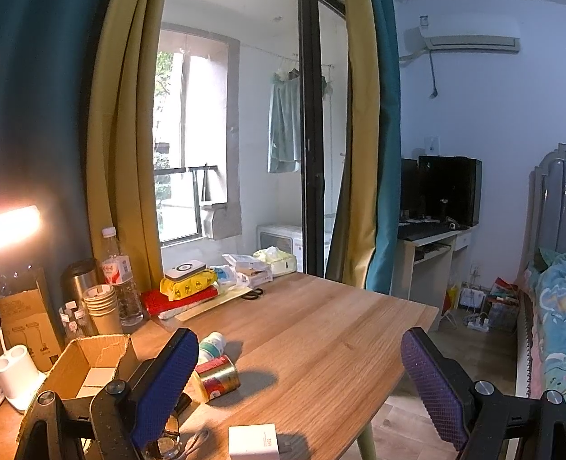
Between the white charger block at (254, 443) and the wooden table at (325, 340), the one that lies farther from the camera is the wooden table.
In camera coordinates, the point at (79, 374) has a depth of 0.33 m.
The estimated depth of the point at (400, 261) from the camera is 1.24 m.
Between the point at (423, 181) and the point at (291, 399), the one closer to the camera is the point at (291, 399).
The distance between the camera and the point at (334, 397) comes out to 0.34 m.
